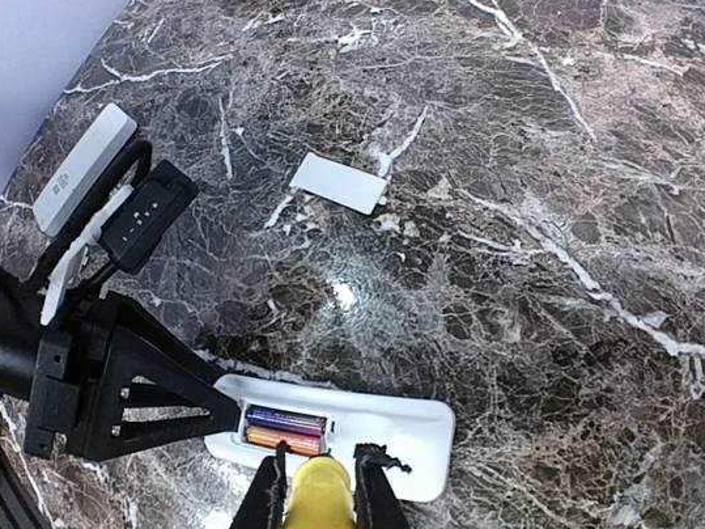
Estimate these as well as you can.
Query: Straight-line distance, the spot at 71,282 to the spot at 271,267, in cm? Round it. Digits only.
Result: 12
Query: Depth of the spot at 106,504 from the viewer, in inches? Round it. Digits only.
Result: 10
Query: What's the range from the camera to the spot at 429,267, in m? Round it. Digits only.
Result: 0.24
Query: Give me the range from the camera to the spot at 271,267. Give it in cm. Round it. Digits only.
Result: 27
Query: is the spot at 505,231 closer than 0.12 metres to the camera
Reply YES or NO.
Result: NO
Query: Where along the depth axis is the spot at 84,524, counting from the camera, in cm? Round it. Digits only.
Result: 25
